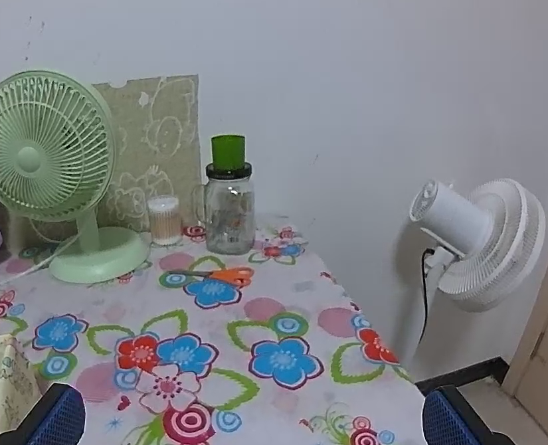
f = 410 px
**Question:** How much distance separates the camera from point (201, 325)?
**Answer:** ~49cm

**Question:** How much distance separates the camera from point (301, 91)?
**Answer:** ~74cm

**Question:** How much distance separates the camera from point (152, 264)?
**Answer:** ~63cm

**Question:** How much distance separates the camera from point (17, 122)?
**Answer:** ~44cm

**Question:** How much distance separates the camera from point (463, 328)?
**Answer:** ~117cm

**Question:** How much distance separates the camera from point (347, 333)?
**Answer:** ~48cm

